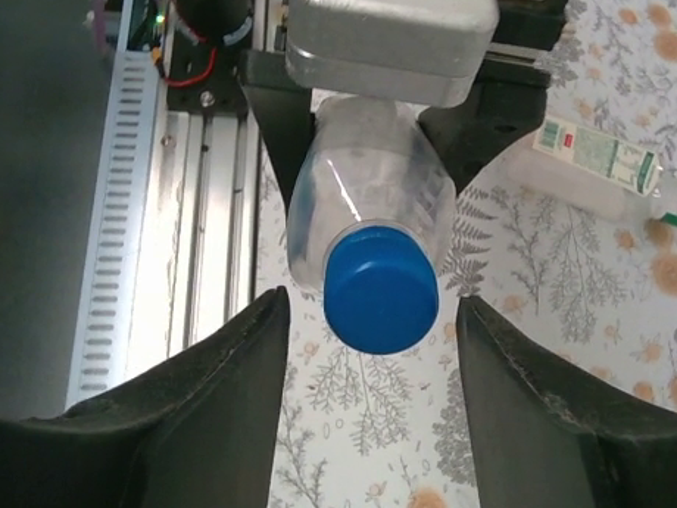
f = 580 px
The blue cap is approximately 3 cm in width.
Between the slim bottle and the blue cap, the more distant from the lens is the slim bottle.
